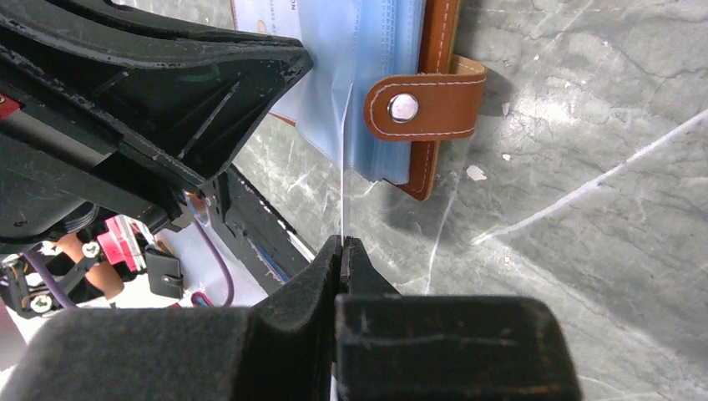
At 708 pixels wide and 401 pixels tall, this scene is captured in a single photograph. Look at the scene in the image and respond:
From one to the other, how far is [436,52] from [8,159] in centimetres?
13.7

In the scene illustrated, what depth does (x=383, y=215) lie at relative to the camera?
0.20 metres

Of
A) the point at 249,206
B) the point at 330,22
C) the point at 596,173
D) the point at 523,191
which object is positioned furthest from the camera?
the point at 249,206

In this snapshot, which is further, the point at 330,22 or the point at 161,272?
the point at 161,272

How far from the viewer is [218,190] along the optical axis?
358mm

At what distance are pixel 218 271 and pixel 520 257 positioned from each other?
457 mm

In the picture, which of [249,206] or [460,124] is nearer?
[460,124]

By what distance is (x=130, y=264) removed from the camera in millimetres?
1298

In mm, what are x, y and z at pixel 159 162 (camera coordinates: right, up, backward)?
(-81, 15, -145)

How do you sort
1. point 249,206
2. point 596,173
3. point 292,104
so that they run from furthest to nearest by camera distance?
point 249,206, point 292,104, point 596,173

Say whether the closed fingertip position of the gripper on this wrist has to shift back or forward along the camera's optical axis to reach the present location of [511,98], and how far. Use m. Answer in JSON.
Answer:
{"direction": "back", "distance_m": 0.026}

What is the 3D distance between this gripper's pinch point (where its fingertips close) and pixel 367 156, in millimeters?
39

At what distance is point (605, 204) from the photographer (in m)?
0.11

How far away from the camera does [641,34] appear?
0.305 feet

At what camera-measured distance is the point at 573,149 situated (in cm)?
11.5

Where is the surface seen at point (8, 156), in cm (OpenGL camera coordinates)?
(-10.0, 1.2, -10.2)

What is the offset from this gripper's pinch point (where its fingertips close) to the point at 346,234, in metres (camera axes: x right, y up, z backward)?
(-0.004, -0.004, -0.085)

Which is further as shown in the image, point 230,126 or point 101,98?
point 230,126

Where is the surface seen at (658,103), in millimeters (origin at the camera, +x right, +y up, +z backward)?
(79, 25, -95)

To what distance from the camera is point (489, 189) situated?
0.470ft

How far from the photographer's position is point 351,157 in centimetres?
16.6

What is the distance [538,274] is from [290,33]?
0.523 ft

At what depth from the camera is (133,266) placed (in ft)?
4.28

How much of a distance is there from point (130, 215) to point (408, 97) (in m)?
0.12

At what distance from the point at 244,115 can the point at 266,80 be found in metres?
0.02

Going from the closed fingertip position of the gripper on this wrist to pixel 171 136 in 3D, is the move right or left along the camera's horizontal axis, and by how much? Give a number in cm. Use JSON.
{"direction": "left", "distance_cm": 7.3}

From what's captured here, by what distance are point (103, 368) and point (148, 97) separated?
0.434ft
